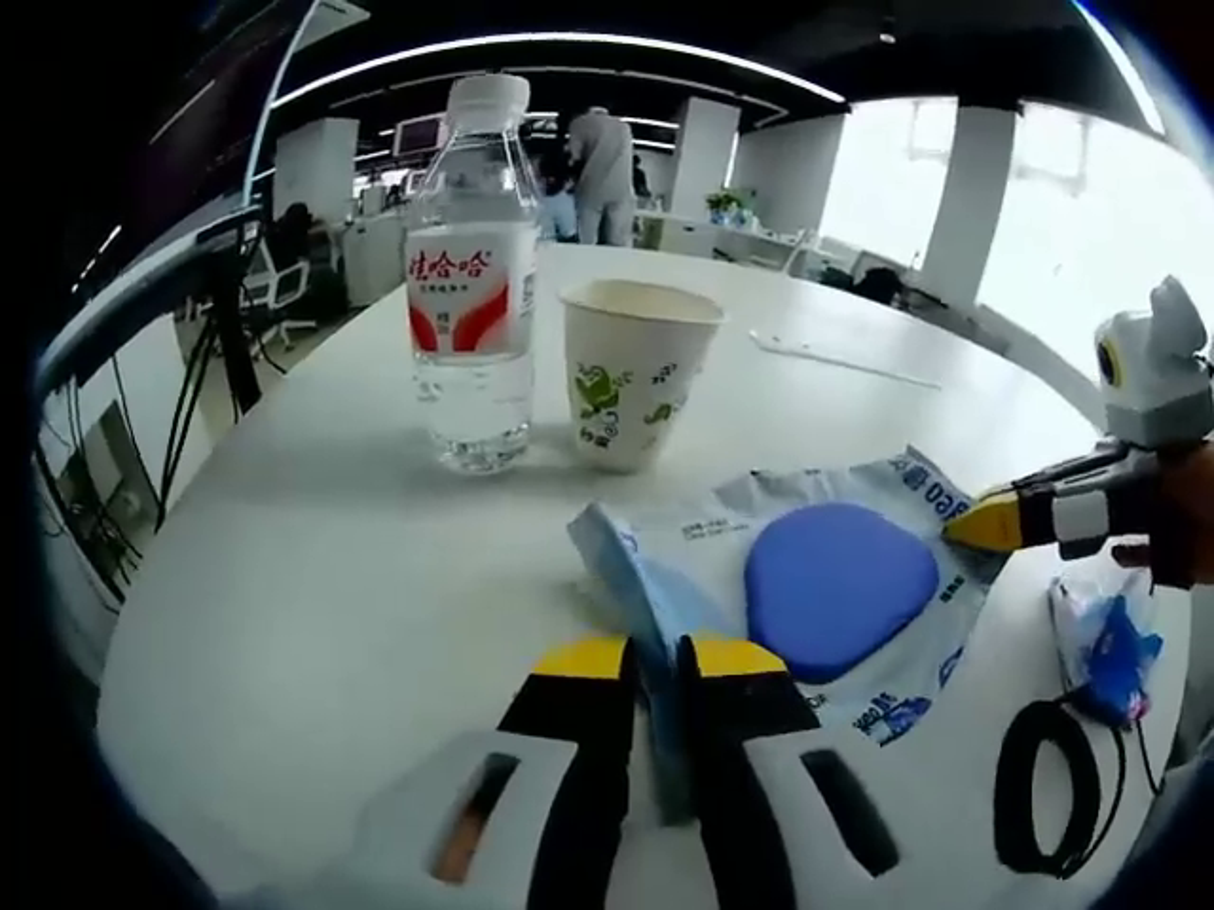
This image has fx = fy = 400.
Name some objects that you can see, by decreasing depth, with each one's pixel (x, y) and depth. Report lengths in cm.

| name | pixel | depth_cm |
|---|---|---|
| white office chair | [841, 254] | 308.8 |
| green potted plant | [723, 203] | 278.1 |
| white office chair | [865, 260] | 232.9 |
| paper cup | [636, 351] | 15.6 |
| blue clay piece | [827, 586] | 14.2 |
| clear plastic water bottle | [473, 218] | 11.5 |

